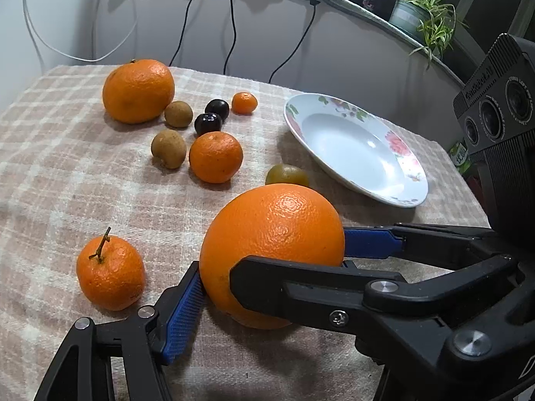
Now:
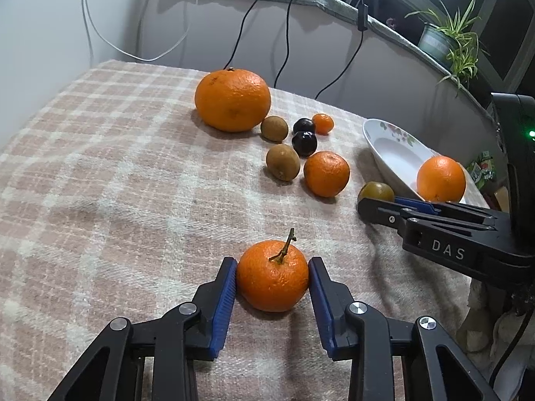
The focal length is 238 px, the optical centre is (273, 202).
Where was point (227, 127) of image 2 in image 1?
[128, 119]
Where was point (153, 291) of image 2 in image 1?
[30, 276]
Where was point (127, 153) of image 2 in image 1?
[38, 157]
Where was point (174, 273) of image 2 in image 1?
[47, 261]
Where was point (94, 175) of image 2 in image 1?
[13, 179]
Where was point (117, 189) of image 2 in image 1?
[22, 190]
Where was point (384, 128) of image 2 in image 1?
[325, 103]
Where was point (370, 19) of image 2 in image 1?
out of view
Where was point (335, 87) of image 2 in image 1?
[291, 67]
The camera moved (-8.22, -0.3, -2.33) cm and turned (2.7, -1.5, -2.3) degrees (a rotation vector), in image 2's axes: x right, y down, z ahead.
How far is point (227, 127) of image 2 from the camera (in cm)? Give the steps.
Same point in image 1: (128, 119)
Lens distortion: too large to triangulate
Depth by eye: about 20.4 cm
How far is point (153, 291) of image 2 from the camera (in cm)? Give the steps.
Same point in image 1: (30, 276)
Lens distortion: too large to triangulate
Depth by eye: about 10.2 cm
